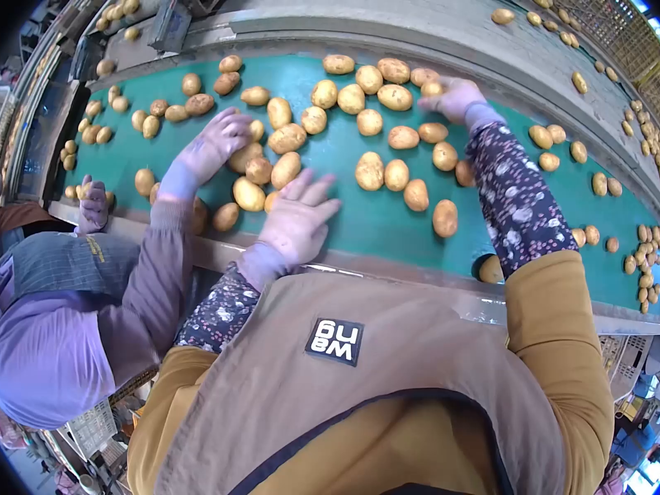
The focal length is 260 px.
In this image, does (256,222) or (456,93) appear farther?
(256,222)

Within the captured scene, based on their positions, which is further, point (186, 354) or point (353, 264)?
point (353, 264)

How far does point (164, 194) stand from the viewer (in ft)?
0.960

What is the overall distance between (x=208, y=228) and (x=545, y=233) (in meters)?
0.491

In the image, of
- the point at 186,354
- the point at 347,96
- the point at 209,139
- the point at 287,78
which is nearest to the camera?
the point at 186,354

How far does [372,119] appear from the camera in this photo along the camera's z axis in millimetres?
364

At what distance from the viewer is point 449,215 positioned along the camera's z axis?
36.3cm

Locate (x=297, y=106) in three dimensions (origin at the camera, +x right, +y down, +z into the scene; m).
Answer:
(-0.061, -0.255, 0.409)

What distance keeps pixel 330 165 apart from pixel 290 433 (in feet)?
1.235

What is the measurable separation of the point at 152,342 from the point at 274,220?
0.759ft

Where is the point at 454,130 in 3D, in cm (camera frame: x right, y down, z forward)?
(22.3, -21.5, 38.9)

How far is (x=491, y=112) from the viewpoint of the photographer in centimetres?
25.5

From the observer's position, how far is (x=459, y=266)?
1.278 feet

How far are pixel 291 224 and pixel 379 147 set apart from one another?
0.203 metres

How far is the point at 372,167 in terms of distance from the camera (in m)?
0.369

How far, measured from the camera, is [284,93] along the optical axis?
1.343ft

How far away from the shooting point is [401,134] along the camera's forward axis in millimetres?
363

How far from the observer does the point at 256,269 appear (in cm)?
30.5

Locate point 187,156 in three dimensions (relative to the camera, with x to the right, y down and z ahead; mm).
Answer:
(-207, -132, 311)

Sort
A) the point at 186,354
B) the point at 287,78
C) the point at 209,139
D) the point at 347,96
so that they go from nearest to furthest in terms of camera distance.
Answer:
the point at 186,354, the point at 209,139, the point at 347,96, the point at 287,78

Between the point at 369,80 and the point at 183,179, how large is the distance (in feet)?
1.098

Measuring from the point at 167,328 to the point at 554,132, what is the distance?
0.762m
